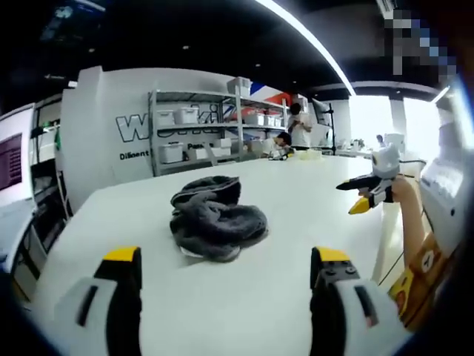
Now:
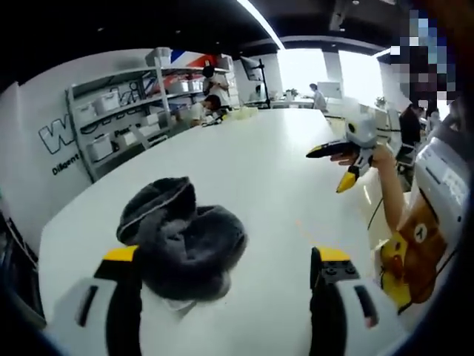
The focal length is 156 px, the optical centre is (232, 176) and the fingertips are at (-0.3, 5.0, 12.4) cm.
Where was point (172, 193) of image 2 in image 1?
[223, 185]
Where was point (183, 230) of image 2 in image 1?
[221, 209]
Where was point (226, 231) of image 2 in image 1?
[252, 219]
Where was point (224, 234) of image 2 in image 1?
[249, 221]
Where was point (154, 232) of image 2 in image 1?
[200, 202]
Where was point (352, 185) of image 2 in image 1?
[365, 210]
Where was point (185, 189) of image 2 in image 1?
[233, 184]
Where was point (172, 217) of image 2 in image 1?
[218, 200]
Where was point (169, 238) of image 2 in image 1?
[209, 208]
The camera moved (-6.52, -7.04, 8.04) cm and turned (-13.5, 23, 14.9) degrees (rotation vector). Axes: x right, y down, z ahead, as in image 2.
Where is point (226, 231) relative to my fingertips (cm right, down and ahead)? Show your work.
In image 1: (252, 219)
Lens distortion: small
Without the rotation = (252, 219) rotated by (13.5, -23, -14.9) degrees = (195, 183)
Disparity in y = 183 - 231 = -48 px
Pixels from centre = 183 - 176 = 7 px
Depth = (focal length · move down - pixels from centre · move ahead) / disparity = (156 · (-7.04) - 7 · 8.04) / (-48) = (-1098.24 - 56.28) / (-48) = -1154.52 / (-48) = 24.1 cm
Right of the camera ≈ -1.0 cm
Down from the camera ≈ 8.8 cm
From the fingertips = (right, down, depth) - fingertips = (-1.0, 8.8, 24.1) - (-0.3, 5.0, 12.4) = (-0.7, 3.8, 11.7) cm
Between the fingers? no
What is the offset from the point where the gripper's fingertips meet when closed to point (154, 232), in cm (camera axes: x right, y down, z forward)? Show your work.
In image 1: (200, 202)
Lens distortion: too large to triangulate
Depth ≈ 20.2 cm
Right of the camera ≈ -11.7 cm
Down from the camera ≈ 8.4 cm
From the fingertips = (right, down, depth) - fingertips = (-11.7, 8.4, 20.2) - (-0.3, 5.0, 12.4) = (-11.4, 3.4, 7.8) cm
Between the fingers? no
